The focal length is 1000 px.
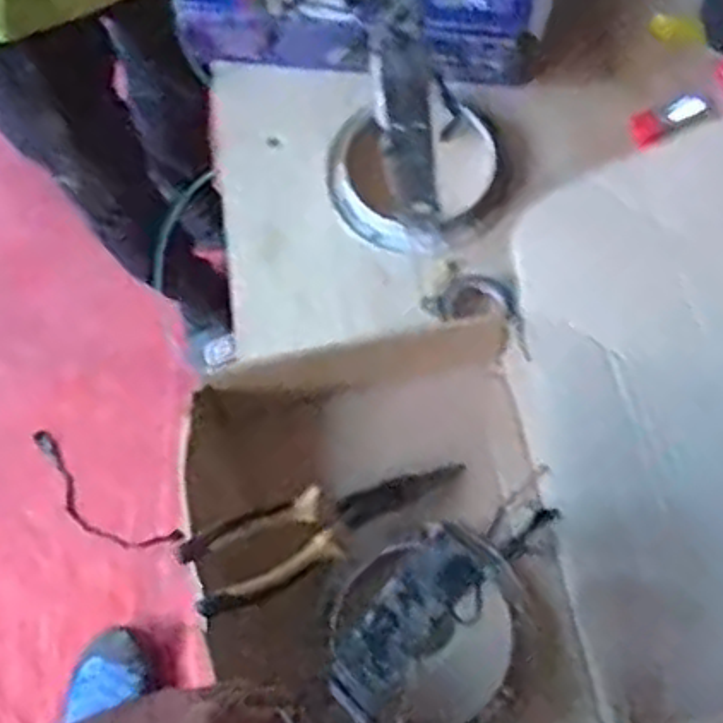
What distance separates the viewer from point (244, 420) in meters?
0.68

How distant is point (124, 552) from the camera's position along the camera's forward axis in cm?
154.8

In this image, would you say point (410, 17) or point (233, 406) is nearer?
point (410, 17)

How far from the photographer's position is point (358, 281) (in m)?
0.76

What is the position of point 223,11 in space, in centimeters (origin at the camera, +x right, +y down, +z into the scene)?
(-10.6, -27.1, 76.2)

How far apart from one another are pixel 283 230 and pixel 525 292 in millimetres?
224

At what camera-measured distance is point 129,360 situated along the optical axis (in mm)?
1588

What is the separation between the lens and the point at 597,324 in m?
0.63

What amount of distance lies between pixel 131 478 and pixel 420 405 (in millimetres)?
955

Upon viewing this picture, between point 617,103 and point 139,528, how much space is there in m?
1.05

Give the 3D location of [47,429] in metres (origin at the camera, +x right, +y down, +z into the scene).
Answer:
(-0.499, 0.106, 1.606)

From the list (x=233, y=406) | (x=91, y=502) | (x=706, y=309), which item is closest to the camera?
(x=706, y=309)

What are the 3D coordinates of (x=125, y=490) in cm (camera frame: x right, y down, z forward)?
(-36.2, 19.8, 155.7)

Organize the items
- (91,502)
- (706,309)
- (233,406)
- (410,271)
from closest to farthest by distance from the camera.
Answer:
(706,309)
(233,406)
(410,271)
(91,502)

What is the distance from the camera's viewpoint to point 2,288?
172.6 cm

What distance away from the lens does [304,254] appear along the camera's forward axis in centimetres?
78.3

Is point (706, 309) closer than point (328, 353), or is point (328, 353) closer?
point (706, 309)

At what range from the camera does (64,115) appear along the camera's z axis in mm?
1024

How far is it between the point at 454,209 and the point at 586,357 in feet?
0.56

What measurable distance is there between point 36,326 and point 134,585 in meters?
0.46

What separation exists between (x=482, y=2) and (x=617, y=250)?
237 mm

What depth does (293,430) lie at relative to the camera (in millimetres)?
699

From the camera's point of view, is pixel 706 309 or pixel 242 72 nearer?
pixel 706 309
